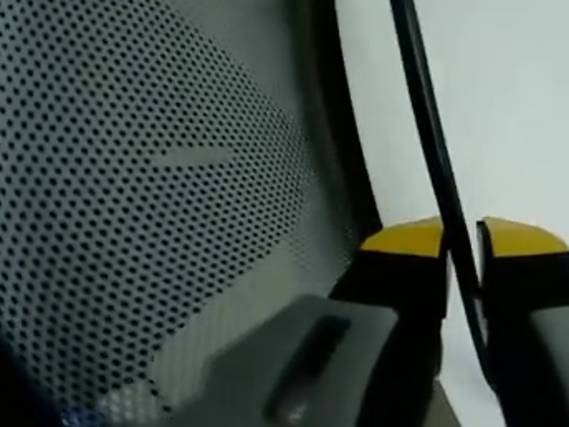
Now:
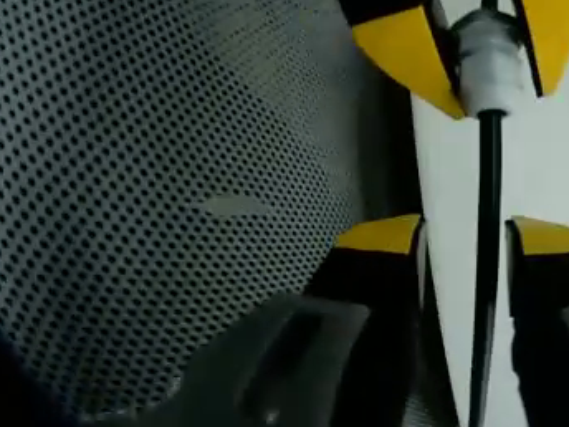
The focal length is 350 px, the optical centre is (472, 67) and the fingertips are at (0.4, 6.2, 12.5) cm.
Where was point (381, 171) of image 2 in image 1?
[319, 97]
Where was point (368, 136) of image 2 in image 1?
[307, 64]
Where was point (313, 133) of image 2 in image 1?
[267, 72]
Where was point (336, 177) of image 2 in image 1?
[291, 113]
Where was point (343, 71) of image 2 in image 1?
[284, 3]
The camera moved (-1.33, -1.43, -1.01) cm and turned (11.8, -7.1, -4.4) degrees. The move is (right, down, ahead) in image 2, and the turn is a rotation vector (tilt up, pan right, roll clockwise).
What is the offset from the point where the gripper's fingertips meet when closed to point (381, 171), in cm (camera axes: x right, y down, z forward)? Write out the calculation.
Match in image 1: (319, 97)
Lens distortion: too large to triangulate
Depth by eye ≈ 18.7 cm
Right of the camera ≈ -5.2 cm
Down from the camera ≈ 5.9 cm
Offset = (right, down, depth) - fingertips = (-5.2, 5.9, 18.7) - (0.4, 6.2, 12.5) = (-5.6, -0.3, 6.2) cm
Between the fingers? no
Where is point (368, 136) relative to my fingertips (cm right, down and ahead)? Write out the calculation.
Match in image 1: (307, 64)
Lens distortion: too large to triangulate
Depth by eye ≈ 19.4 cm
Right of the camera ≈ -6.1 cm
Down from the camera ≈ 4.0 cm
Offset = (right, down, depth) - fingertips = (-6.1, 4.0, 19.4) - (0.4, 6.2, 12.5) = (-6.5, -2.2, 6.9) cm
Between the fingers? no
